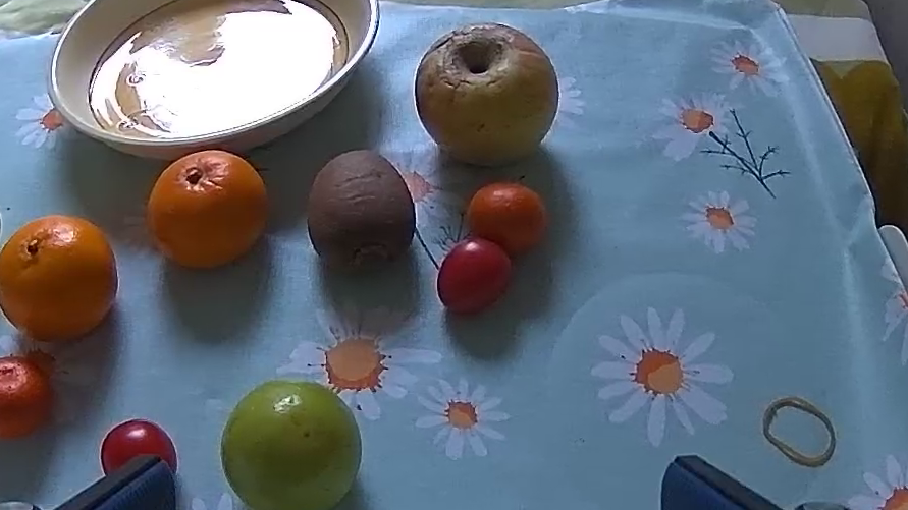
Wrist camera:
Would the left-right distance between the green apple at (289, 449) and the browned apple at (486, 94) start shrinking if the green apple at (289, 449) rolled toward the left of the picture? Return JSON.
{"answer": "no"}
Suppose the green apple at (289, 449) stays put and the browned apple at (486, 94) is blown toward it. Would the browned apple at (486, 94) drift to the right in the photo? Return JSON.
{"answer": "no"}
